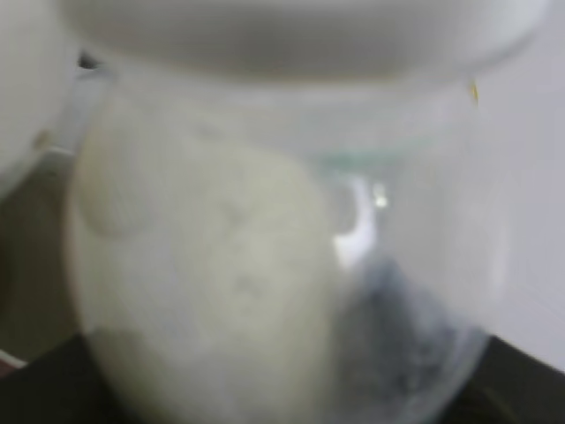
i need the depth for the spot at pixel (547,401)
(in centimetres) 5.7 centimetres
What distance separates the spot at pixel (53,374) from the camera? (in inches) 2.7 inches
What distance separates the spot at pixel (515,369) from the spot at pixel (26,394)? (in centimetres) 7.2 centimetres
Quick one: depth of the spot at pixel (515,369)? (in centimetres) 6.7 centimetres
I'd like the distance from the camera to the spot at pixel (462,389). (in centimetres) 6.2 centimetres
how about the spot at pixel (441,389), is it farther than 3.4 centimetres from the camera yep
